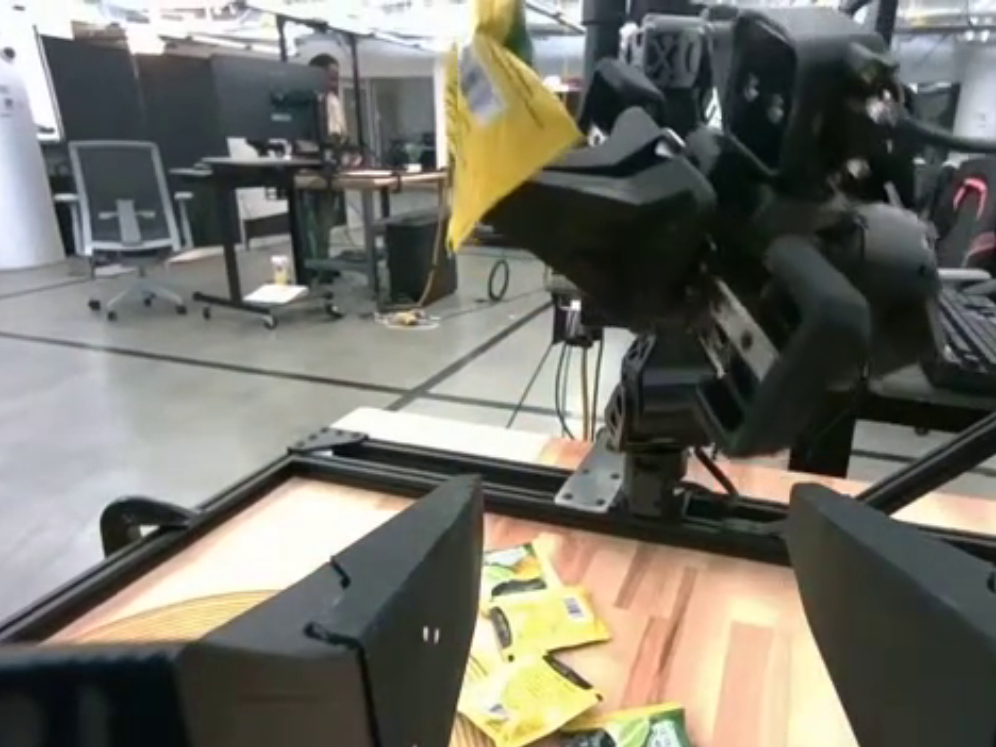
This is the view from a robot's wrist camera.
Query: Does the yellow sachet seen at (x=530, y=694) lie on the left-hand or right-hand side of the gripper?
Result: Left
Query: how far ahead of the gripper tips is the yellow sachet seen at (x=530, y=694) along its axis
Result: Approx. 23.7 centimetres
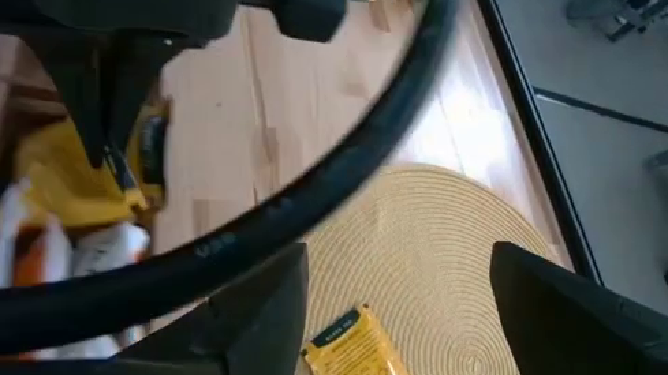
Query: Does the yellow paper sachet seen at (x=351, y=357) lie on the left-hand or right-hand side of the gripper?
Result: Left
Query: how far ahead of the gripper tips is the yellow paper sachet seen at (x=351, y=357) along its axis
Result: Approx. 14.6 centimetres
